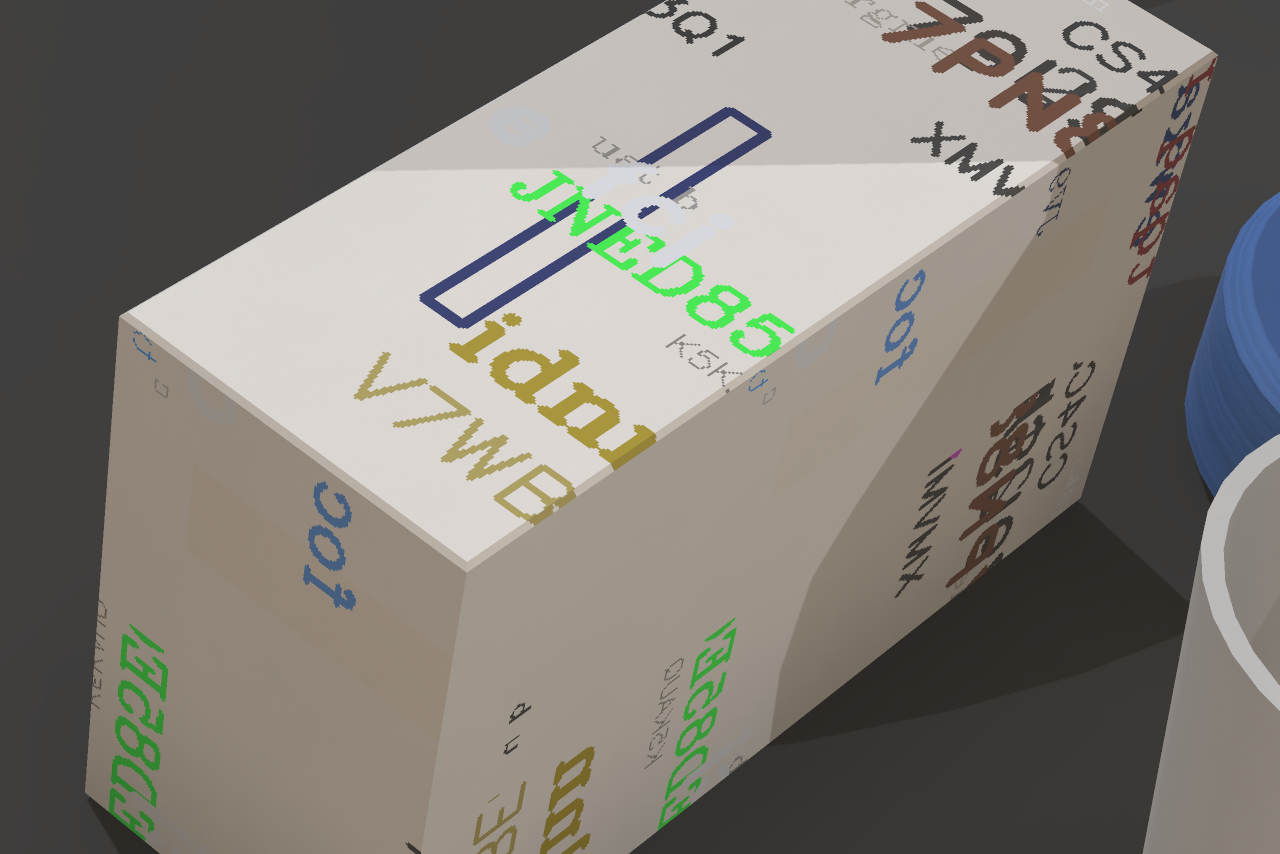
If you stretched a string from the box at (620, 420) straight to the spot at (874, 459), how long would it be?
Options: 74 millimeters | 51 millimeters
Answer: 74 millimeters
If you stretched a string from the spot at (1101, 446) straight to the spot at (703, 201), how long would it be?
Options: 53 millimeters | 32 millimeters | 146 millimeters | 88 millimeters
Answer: 146 millimeters
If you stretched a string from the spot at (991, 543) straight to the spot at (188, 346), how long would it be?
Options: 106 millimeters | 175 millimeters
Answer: 175 millimeters
